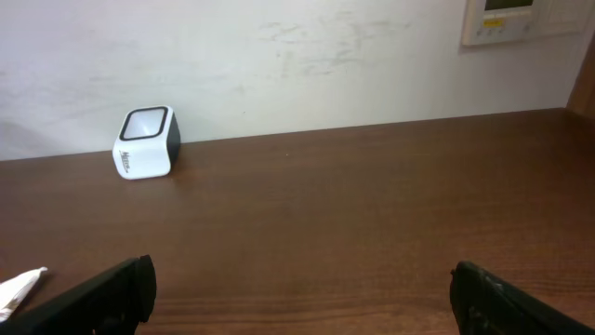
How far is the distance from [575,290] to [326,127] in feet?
1.472

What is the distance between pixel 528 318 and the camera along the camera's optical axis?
2.51 inches

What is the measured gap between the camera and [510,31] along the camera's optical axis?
1.727ft

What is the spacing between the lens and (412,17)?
20.62 inches

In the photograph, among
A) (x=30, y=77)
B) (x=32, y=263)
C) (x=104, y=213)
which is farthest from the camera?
(x=30, y=77)

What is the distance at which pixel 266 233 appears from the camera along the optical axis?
14.53 inches

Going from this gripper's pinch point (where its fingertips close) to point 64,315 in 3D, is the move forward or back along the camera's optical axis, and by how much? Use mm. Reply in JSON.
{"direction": "back", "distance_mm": 32}

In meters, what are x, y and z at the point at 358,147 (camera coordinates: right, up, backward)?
(0.115, 0.034, -0.545)

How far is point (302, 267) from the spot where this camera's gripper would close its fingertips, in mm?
233

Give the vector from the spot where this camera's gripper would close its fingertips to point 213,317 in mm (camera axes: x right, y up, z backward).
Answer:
(-74, -104, -180)

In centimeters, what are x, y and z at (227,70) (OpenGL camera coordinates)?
(-12.7, 18.1, -56.7)

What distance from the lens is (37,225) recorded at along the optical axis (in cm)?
42.7

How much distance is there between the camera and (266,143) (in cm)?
59.3

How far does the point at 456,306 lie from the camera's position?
0.300 feet

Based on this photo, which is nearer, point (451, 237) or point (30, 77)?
point (451, 237)

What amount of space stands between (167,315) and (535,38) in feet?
2.348

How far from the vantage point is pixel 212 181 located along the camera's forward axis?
487mm

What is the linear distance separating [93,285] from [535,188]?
488 millimetres

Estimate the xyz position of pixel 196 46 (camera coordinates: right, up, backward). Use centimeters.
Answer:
(-17.8, 21.8, -54.5)

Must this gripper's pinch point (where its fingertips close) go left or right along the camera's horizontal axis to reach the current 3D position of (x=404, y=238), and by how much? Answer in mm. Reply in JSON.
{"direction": "right", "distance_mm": 124}

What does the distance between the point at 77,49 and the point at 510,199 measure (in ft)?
2.411

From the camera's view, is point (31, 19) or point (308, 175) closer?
point (308, 175)

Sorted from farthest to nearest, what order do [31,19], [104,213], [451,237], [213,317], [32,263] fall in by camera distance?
[31,19] > [104,213] > [32,263] > [451,237] > [213,317]

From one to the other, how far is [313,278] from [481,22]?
519mm

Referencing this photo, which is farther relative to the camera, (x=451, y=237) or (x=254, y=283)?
(x=451, y=237)

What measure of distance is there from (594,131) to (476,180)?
285 millimetres

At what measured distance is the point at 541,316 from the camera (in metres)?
0.062
